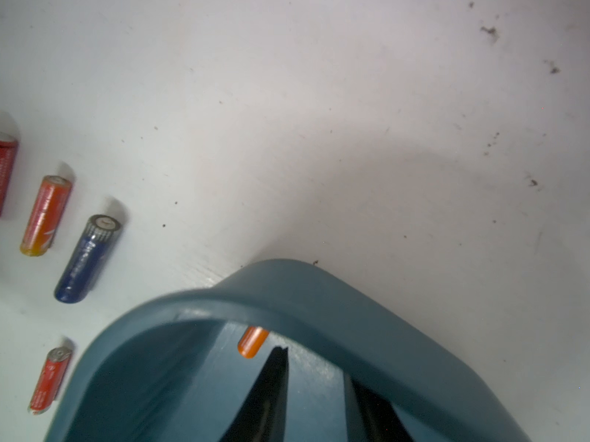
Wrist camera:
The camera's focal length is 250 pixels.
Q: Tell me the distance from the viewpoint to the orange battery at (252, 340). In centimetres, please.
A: 12.2 centimetres
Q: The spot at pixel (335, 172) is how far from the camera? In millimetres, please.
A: 107 millimetres
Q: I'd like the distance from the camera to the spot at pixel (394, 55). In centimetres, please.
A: 9.6 centimetres
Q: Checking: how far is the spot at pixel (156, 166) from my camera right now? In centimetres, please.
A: 12.2 centimetres
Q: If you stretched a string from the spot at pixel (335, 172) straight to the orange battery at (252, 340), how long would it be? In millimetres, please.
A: 84 millimetres
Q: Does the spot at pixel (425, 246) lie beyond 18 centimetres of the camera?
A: no
